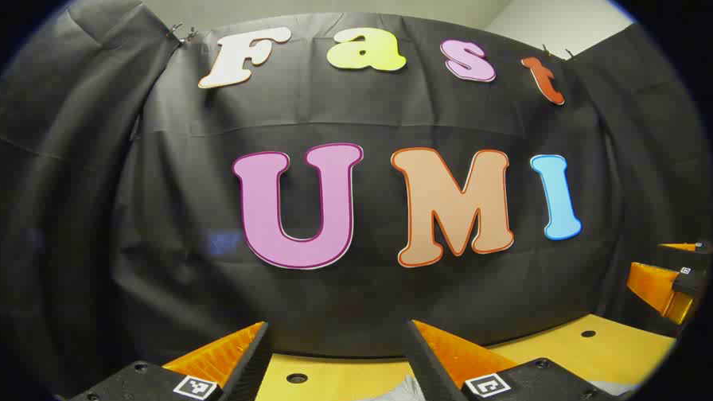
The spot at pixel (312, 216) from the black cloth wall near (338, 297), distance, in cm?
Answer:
23.0 centimetres
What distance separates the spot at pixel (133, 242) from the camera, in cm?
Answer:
48.6 centimetres
